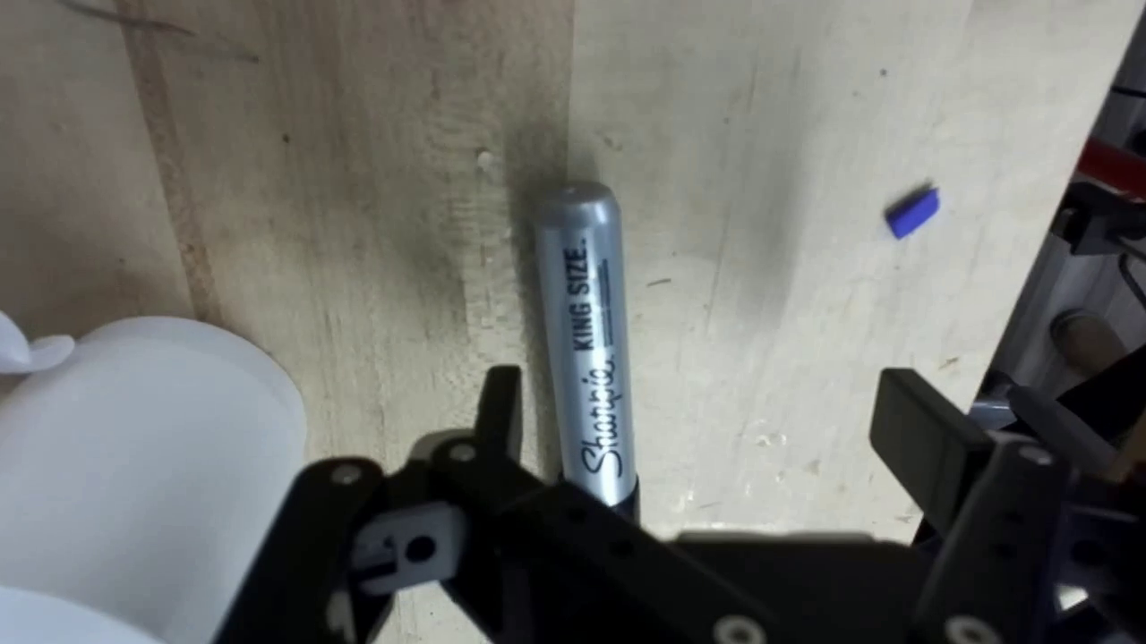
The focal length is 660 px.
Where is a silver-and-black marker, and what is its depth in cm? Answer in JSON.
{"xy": [586, 348], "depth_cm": 16.2}
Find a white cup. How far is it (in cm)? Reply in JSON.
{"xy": [153, 448], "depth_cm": 12.9}
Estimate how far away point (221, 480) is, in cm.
13.6
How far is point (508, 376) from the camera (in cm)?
14.6
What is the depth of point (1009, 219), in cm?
18.1
